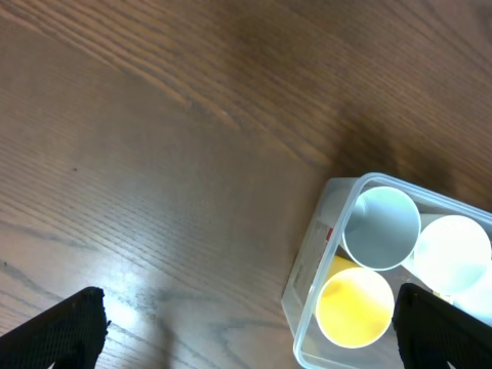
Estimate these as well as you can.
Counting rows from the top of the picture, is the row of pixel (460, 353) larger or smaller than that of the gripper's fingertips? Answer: larger
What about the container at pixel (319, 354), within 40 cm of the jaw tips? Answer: yes
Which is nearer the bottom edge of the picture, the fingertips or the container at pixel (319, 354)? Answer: the container at pixel (319, 354)
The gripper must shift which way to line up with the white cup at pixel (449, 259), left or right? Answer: right
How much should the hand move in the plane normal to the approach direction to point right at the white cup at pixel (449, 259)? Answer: right 19.8 cm, down 13.3 cm
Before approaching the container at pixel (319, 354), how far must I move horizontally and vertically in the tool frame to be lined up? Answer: right 7.2 cm, down 21.1 cm
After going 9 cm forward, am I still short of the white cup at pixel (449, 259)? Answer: yes
